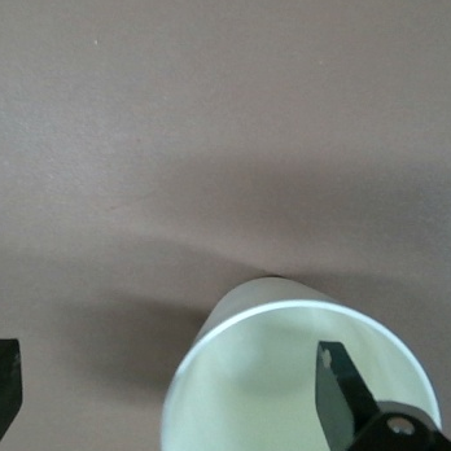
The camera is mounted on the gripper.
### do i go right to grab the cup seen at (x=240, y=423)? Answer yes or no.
yes

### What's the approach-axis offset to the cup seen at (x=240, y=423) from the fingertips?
0.027 meters

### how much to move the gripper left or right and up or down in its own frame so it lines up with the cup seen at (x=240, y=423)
right by 0.026 meters; down by 0.035 meters

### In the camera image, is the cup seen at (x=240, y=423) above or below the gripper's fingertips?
below

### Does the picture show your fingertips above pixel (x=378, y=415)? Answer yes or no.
yes

